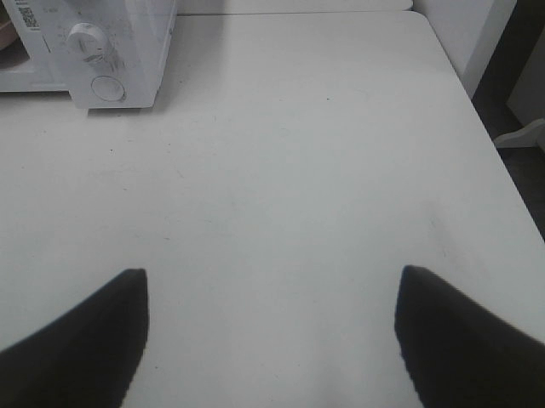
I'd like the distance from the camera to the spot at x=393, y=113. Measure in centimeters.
53.3cm
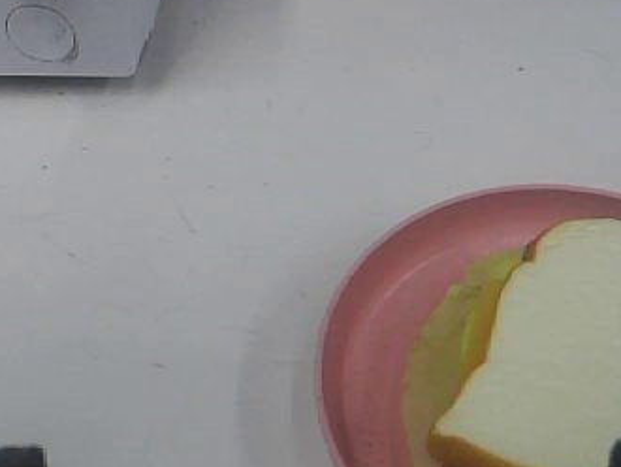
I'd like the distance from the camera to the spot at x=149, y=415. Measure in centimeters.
40.2cm
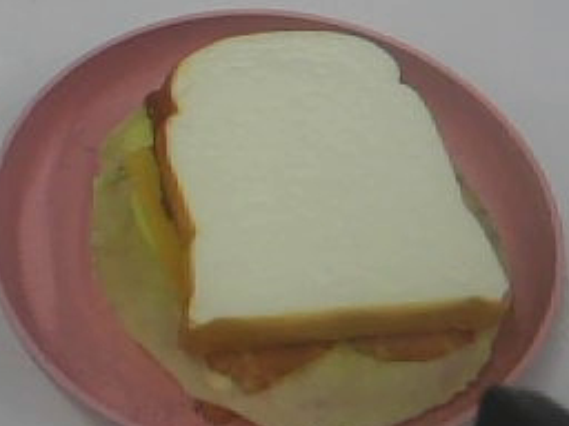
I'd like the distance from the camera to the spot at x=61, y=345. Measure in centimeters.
39.0cm
